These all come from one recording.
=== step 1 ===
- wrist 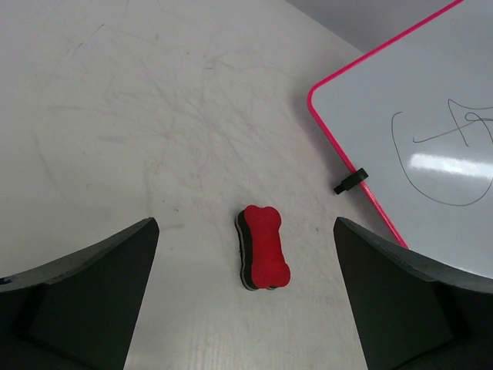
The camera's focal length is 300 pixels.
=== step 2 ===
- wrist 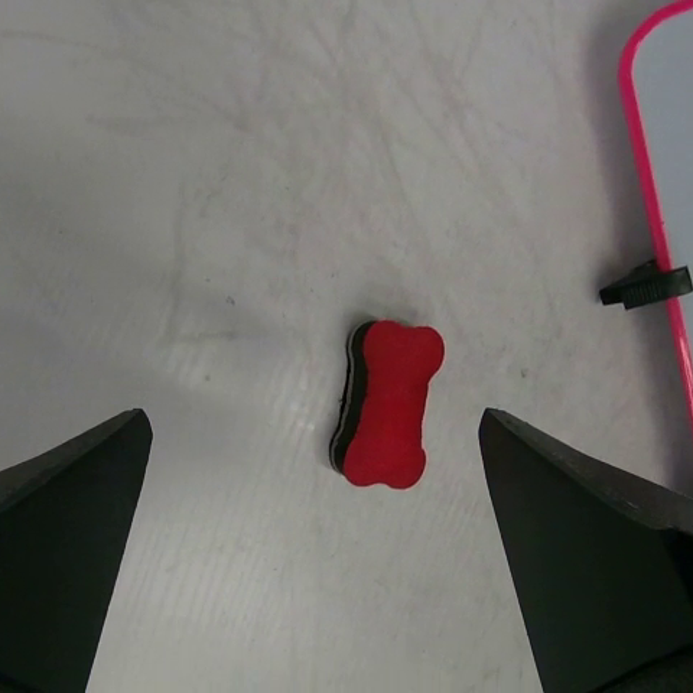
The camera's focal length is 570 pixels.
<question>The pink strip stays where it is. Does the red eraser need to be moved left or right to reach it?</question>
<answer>right</answer>
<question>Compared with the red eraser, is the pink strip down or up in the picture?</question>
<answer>up</answer>
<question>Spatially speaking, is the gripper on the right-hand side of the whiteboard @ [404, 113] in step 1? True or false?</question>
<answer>false</answer>
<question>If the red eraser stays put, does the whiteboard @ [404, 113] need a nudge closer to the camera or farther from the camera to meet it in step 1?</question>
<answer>closer</answer>
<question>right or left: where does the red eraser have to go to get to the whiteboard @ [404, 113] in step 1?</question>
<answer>right</answer>
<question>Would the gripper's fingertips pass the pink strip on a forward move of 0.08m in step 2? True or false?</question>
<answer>false</answer>
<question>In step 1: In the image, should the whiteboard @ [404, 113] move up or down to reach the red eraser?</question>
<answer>down</answer>
